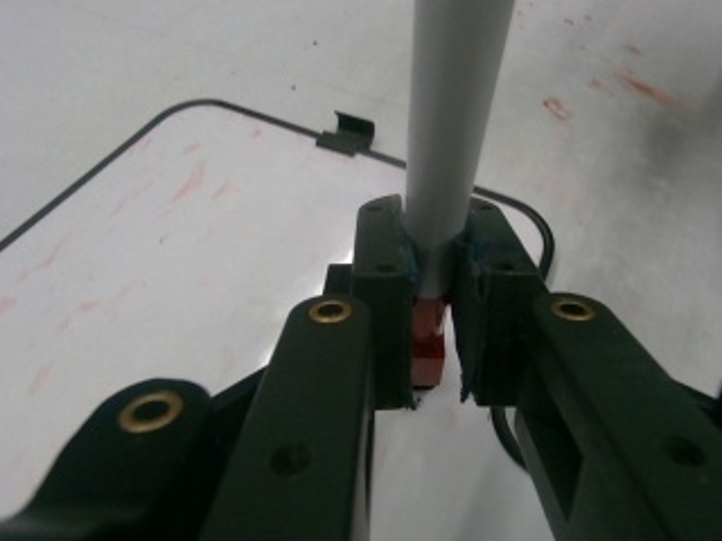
The depth of the point at (384,249) is nine centimetres.
The distance from the camera to the marker at (452,136) is eight centimetres.
The distance from the camera to the point at (653,120) comes out to twenty centimetres.
Along the camera's viewing axis, the point at (547,336) is seven centimetres out.
The difference in camera distance, the point at (303,201) minus the point at (174,343), is three centimetres.
The z-distance from the camera to the point at (102,323) is fifteen centimetres.
The depth of the point at (443,41) is seven centimetres.
